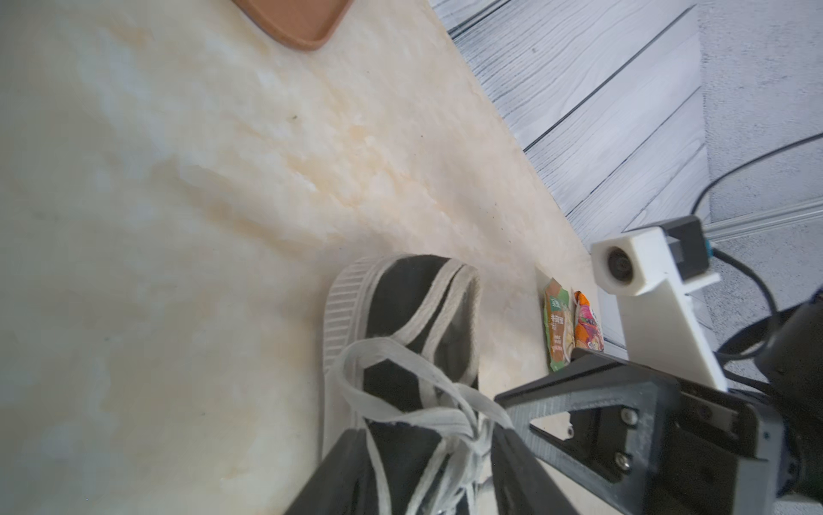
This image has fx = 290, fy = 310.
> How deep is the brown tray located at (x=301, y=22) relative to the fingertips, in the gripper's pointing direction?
184 millimetres
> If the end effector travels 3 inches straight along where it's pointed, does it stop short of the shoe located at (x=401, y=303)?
no
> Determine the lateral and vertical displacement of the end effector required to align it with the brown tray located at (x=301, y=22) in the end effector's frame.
82 millimetres to the left; 142 millimetres up
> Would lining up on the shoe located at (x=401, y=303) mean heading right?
no
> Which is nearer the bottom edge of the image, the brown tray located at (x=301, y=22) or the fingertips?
the fingertips
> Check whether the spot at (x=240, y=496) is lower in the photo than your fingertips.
yes
